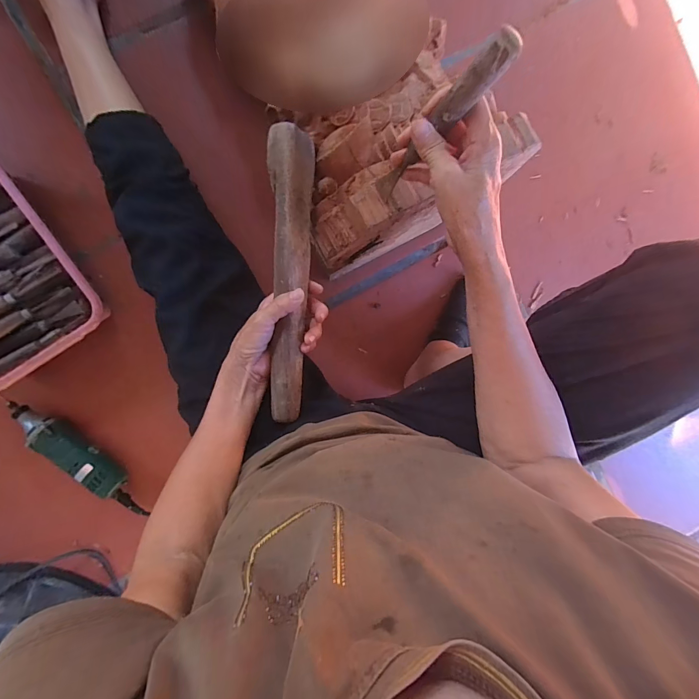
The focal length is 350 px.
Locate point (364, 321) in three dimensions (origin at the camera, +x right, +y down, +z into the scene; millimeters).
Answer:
(26, -49, 630)

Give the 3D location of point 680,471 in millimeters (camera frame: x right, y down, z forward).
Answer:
(672, 247, 716)

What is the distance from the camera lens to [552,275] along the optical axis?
0.65 meters

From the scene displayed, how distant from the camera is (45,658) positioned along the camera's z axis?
18.0 cm

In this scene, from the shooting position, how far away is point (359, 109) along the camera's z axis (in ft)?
1.34

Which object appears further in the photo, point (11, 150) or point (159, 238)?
point (11, 150)

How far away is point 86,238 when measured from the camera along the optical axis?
23.20 inches

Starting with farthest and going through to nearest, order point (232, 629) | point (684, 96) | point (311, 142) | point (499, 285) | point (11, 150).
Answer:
point (684, 96) > point (11, 150) > point (311, 142) > point (499, 285) > point (232, 629)

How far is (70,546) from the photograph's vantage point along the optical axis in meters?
0.61

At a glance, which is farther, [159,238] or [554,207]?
[554,207]

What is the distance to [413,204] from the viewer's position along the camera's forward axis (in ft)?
1.31

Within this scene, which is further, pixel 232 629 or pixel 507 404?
pixel 507 404

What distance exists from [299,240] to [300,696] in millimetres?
374

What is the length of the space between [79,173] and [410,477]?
0.71 m

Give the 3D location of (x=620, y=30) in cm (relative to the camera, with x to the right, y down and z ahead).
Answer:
(47.8, -56.4, 62.4)

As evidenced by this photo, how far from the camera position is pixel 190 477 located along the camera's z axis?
36.4 cm

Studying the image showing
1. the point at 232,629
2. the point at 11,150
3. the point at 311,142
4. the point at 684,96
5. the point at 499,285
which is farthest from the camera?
the point at 684,96

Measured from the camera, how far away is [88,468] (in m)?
0.56

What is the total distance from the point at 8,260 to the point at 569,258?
2.977 ft

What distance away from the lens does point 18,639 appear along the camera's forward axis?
0.19 metres

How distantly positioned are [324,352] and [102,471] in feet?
1.32

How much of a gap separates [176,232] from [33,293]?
0.864ft

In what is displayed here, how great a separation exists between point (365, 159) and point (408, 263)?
0.782ft
